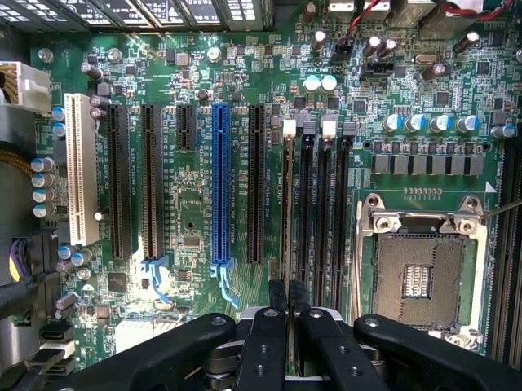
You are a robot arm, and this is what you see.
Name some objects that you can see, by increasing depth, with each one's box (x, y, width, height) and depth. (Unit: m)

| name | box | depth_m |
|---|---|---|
| white power connector | [0, 61, 51, 54] | 0.171 |
| green computer motherboard | [32, 11, 490, 357] | 0.184 |

